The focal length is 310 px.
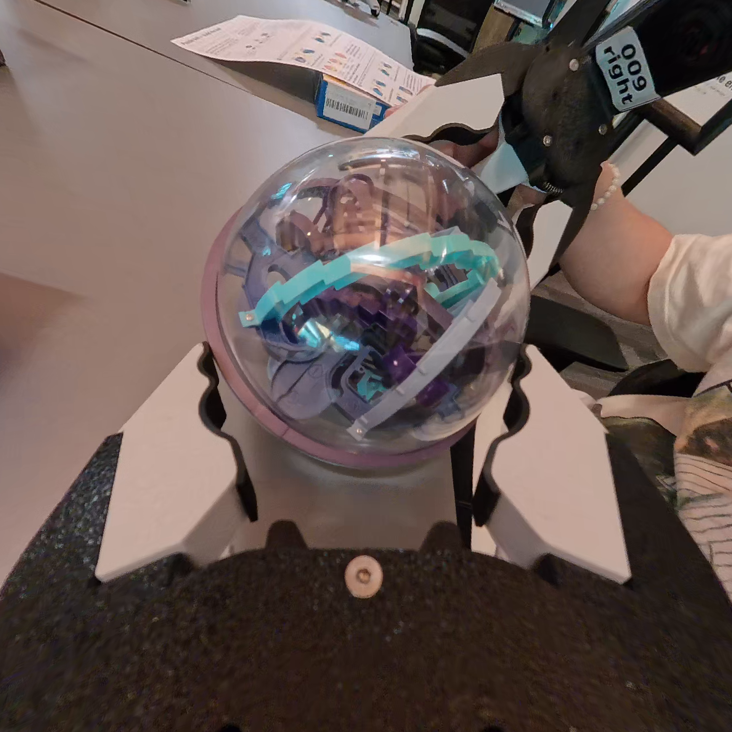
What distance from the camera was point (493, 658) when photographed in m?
0.04

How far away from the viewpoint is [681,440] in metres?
0.27

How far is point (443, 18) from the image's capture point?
2146 mm

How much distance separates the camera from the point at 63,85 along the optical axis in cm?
31.2

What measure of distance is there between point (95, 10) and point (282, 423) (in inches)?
26.94

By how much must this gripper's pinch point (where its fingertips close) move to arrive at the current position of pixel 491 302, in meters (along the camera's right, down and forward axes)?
(0.044, -0.008, -0.044)

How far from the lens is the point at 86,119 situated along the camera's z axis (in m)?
0.30

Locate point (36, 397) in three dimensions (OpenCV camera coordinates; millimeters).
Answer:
(-178, 17, 166)

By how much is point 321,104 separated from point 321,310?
53.8 cm

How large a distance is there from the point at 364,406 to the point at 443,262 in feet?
0.19

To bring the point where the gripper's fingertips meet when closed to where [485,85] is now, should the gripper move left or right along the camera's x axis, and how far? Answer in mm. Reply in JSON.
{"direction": "right", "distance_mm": 66}

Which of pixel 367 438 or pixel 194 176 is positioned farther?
pixel 194 176

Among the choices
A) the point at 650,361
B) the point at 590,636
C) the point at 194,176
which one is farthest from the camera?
the point at 650,361

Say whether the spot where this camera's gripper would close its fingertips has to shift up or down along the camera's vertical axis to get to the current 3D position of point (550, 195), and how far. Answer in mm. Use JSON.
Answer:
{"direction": "up", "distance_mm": 100}

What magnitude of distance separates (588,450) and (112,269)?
0.963ft

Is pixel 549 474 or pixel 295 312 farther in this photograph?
pixel 295 312

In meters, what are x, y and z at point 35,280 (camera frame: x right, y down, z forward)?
(-0.215, -0.055, 0.199)

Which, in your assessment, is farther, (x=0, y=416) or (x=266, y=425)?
(x=0, y=416)

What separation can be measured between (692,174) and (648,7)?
321.2cm

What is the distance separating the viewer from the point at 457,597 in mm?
48

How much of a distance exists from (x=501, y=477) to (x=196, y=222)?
313 millimetres

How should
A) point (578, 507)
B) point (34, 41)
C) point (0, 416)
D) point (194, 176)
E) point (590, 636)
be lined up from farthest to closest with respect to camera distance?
1. point (34, 41)
2. point (194, 176)
3. point (0, 416)
4. point (578, 507)
5. point (590, 636)

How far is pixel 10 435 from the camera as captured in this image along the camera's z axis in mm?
154

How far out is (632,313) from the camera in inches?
15.31

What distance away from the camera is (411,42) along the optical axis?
223.0cm

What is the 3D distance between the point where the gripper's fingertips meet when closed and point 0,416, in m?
0.19

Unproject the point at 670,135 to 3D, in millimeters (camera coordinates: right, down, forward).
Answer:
(430, -325, 433)
